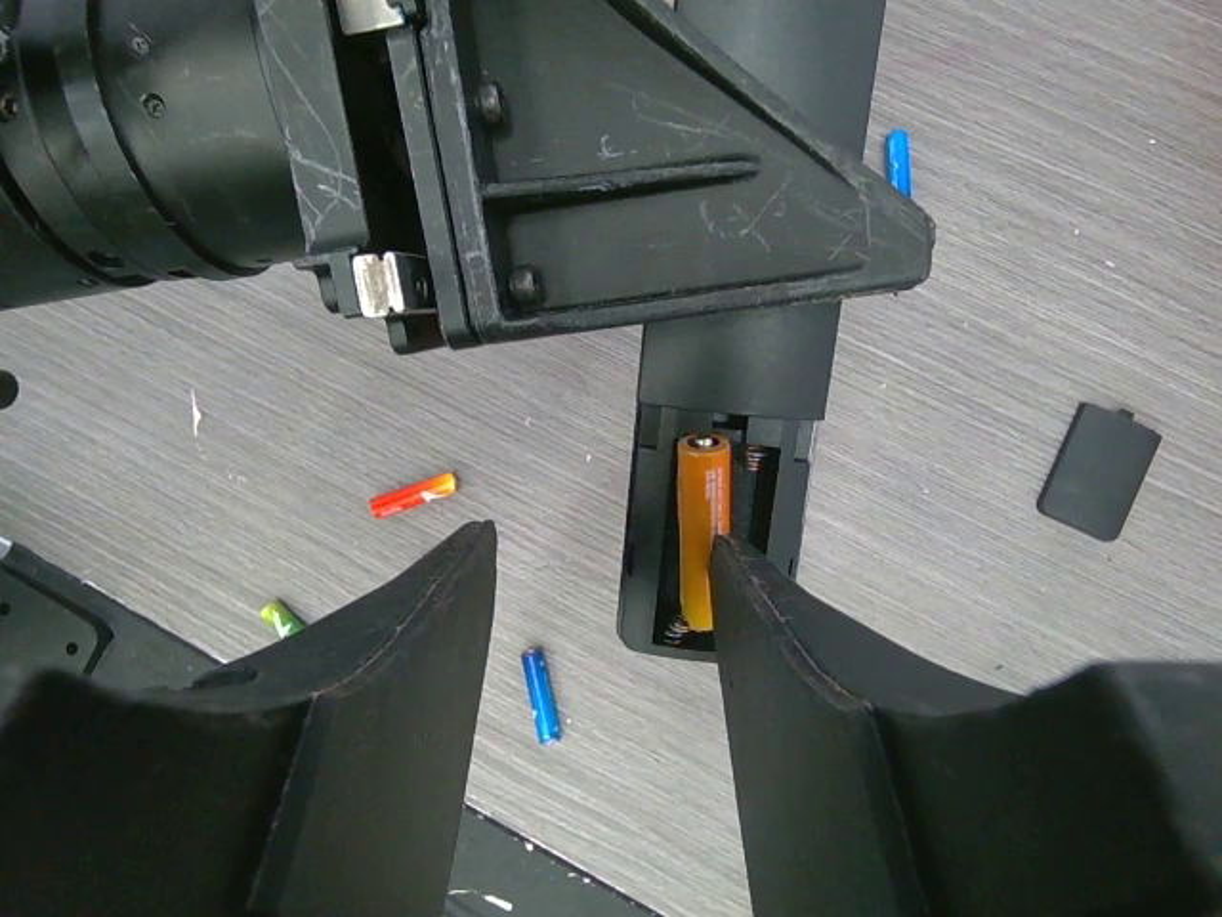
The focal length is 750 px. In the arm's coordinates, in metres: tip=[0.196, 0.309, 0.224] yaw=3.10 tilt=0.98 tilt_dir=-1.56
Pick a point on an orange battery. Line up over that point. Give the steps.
Orange battery: at (701, 501)
Where the gripper would land: (605, 547)
Gap right in the picture ≈ 0.020 m
Gap up in the picture ≈ 0.009 m
Picture right, in the arm's axes = (cos(yaw), sin(yaw)) = (cos(3.10), sin(3.10)) = (-0.999, 0.042)
Picture up, in the arm's axes = (-sin(yaw), cos(yaw)) = (-0.042, -0.999)
Move = gap right × picture right + gap up × picture up = 0.020 × (-0.999, 0.042) + 0.009 × (-0.042, -0.999) = (-0.020, -0.008) m
Goal = tip + move = (0.196, 0.309) + (-0.020, -0.008) = (0.176, 0.301) m
Distance to move = √((-0.020)² + (-0.008)²) = 0.022 m
Lined up already (within 0.02 m)? 0.022 ≥ 0.02, so no
